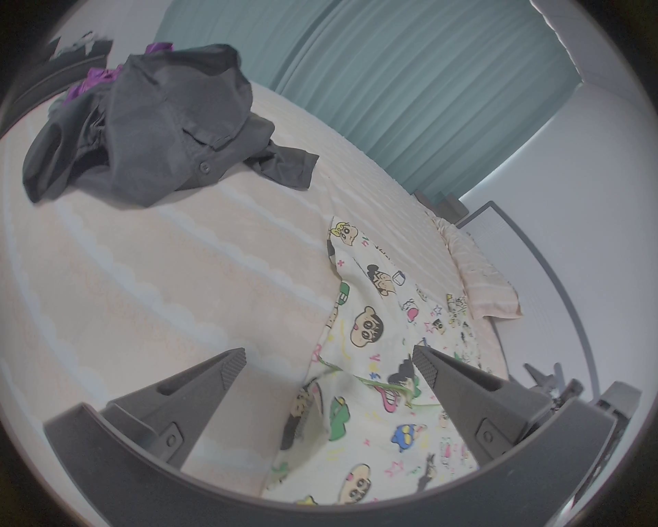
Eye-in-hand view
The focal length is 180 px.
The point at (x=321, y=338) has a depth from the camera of 16.3 cm.
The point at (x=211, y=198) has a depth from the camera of 17.4 cm.
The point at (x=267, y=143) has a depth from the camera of 24.0 cm.
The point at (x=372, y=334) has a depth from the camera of 20.3 cm.
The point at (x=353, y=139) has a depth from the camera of 117.2 cm.
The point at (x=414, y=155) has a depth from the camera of 120.5 cm.
